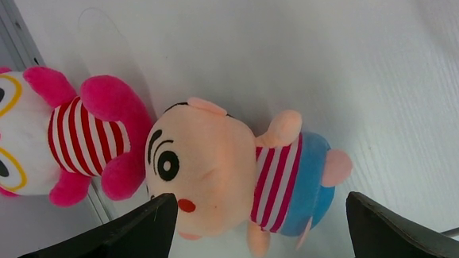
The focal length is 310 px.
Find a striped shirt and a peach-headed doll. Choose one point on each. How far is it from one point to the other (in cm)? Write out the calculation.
Striped shirt: at (83, 140), depth ≈ 27.9 cm
Peach-headed doll: at (272, 180), depth ≈ 24.2 cm
Difference across the image ≈ 17.3 cm
Depth difference = 27.9 − 24.2 = 3.7 cm
Straight-line distance = √(difference across the image² + depth difference²) = √(17.3² + 3.7²) = 17.7 cm
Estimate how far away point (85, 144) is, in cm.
28.0
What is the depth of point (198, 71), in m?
0.308
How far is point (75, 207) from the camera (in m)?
0.385
